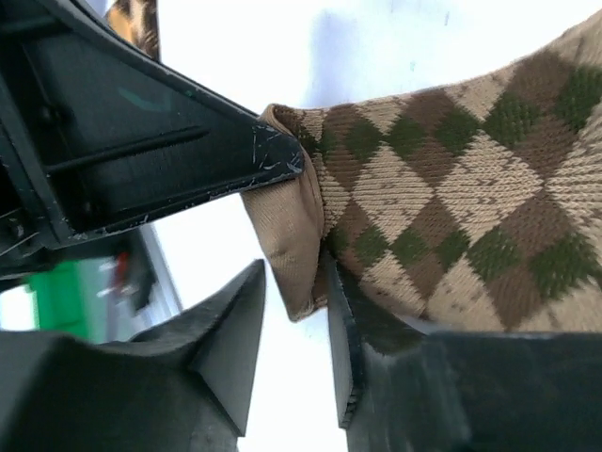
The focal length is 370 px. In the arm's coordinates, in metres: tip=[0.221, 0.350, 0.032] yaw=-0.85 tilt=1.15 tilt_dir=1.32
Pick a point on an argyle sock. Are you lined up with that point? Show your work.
Argyle sock: at (461, 190)
Going straight down, the gripper lands at: (295, 269)
Error right in the picture ~ 0.064 m
Error up in the picture ~ 0.029 m
Picture right, in the arm's axes = (cos(yaw), sin(yaw)) = (cos(-0.85), sin(-0.85)) = (0.660, -0.751)
Picture up, in the arm's axes = (-sin(yaw), cos(yaw)) = (0.751, 0.660)
Move = error right * picture right + error up * picture up = 0.064 * (0.660, -0.751) + 0.029 * (0.751, 0.660) = (0.064, -0.029) m
Goal = tip + move = (0.221, 0.350) + (0.064, -0.029) = (0.285, 0.321) m
Length of the move = sqrt(0.064**2 + (-0.029)**2) = 0.070 m
Lined up (within 0.02 m)? 0.070 >= 0.02, so no
